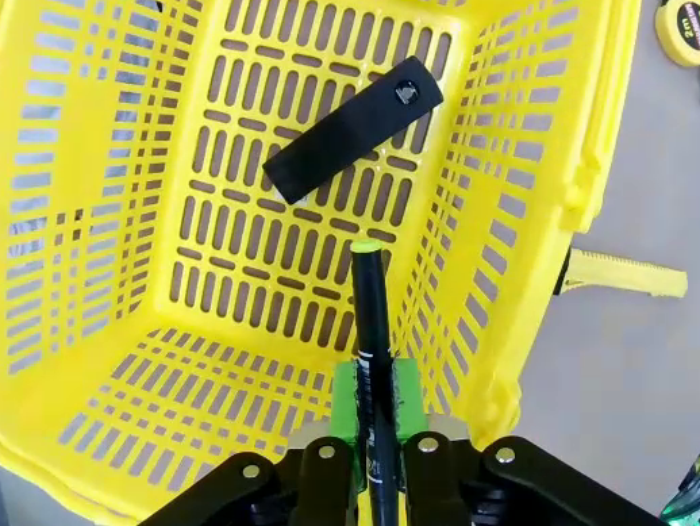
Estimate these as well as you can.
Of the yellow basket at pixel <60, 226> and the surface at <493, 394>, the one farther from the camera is the yellow basket at pixel <60, 226>.
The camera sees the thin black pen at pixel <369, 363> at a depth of 14.0 centimeters.
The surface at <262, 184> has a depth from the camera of 34.8 centimeters.
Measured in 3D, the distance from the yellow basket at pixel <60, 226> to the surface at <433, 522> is 25.0 centimeters.
